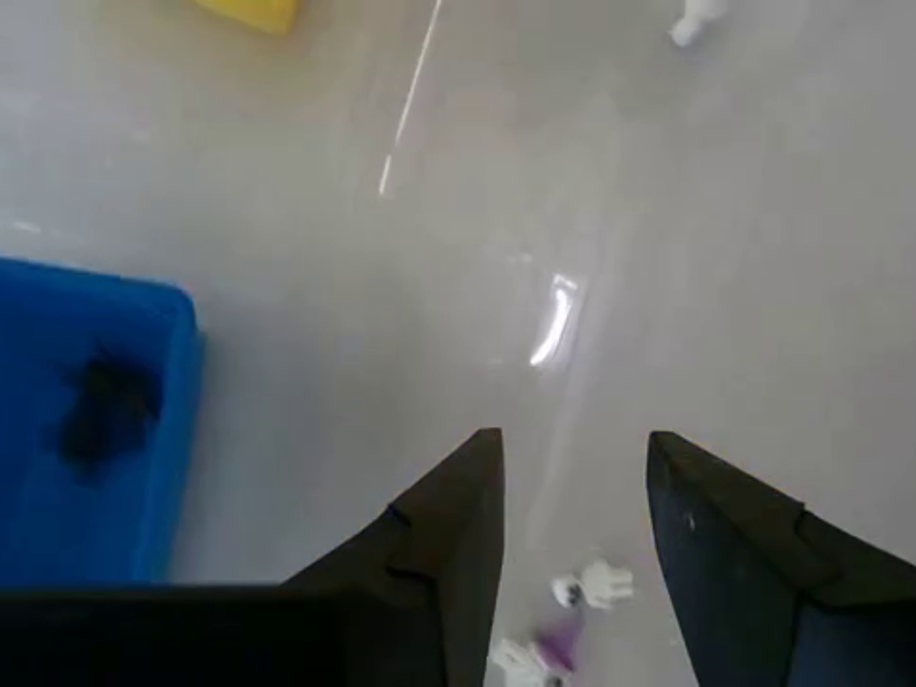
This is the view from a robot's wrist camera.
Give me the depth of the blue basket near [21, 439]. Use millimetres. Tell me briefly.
The blue basket near [21, 439] sits 232 millimetres from the camera.
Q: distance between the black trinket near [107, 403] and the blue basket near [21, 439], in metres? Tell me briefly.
distance from the black trinket near [107, 403] to the blue basket near [21, 439] is roughly 0.034 metres
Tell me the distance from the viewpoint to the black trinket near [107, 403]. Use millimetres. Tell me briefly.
From where the picture was taken, the black trinket near [107, 403] is about 235 millimetres away.
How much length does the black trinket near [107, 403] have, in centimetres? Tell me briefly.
The real-world length of the black trinket near [107, 403] comes to approximately 4.9 centimetres.
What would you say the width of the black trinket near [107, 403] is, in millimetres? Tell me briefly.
The real-world width of the black trinket near [107, 403] is close to 29 millimetres.
